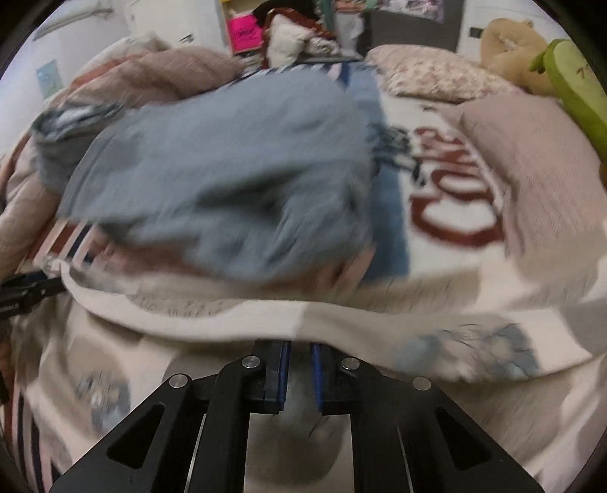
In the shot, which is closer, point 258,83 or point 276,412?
point 276,412

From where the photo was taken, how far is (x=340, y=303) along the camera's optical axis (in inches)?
5.26

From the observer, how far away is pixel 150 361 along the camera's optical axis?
124mm

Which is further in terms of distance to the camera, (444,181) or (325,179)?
(444,181)

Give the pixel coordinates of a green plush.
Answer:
(581, 83)

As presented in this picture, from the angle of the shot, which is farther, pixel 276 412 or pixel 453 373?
pixel 453 373

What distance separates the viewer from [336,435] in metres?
0.089

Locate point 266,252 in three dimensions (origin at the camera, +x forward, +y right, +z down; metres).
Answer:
(0.108, -0.015, -0.002)

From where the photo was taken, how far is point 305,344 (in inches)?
3.86

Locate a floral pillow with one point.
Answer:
[433,76]

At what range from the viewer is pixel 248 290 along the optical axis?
5.05 inches

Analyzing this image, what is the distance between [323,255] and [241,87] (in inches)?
7.31

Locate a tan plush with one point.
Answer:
[508,49]

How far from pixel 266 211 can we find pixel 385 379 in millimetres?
92

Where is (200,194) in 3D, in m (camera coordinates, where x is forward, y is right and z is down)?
(0.117, -0.054, -0.035)

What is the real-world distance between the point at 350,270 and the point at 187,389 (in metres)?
0.101

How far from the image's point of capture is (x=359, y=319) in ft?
0.353

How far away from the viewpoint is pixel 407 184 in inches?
7.79

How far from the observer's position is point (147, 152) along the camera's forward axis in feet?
0.521

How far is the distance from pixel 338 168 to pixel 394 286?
8.6 cm
